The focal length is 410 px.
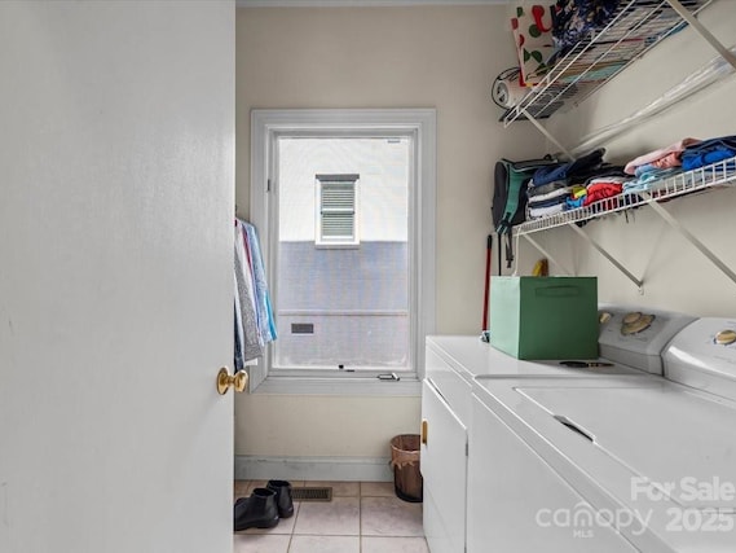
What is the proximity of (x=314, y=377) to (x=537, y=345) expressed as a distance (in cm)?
149

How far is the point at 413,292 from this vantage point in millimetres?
2572

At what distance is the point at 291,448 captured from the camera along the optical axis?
244 centimetres

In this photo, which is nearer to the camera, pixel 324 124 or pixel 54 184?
pixel 54 184

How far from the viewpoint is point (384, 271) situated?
8.56 feet

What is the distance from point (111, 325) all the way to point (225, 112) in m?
0.62

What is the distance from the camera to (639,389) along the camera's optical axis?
110 centimetres

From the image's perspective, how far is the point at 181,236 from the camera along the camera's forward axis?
769mm

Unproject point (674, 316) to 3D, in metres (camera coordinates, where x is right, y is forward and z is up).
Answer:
(0.94, 1.30, -0.12)

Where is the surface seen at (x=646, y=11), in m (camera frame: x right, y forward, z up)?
(0.89, 1.34, 0.85)

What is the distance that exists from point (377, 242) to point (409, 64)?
1.10 meters

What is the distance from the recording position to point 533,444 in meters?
0.82

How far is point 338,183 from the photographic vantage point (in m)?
2.61

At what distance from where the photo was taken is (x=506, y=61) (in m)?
2.48

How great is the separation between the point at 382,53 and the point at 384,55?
2 cm

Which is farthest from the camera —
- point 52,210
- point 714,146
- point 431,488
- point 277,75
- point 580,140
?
point 277,75

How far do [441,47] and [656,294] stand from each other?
71.9 inches

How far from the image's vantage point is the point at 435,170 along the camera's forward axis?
249 centimetres

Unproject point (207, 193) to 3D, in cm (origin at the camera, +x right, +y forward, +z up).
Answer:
(-35, 88, 18)

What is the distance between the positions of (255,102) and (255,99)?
0.08 ft

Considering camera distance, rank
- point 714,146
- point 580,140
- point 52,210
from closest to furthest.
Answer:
point 52,210
point 714,146
point 580,140

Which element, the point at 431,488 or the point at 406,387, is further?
the point at 406,387

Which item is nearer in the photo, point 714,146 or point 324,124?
point 714,146
